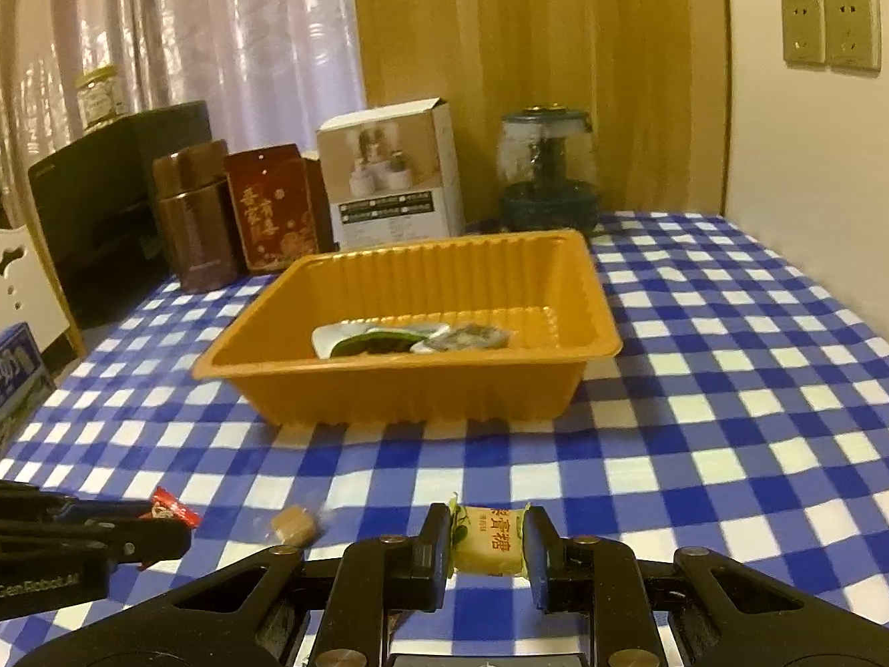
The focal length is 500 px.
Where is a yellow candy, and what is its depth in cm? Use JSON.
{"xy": [488, 540], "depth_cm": 12.9}
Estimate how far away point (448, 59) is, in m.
0.540
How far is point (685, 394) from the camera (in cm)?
33.2
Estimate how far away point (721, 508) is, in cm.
24.8
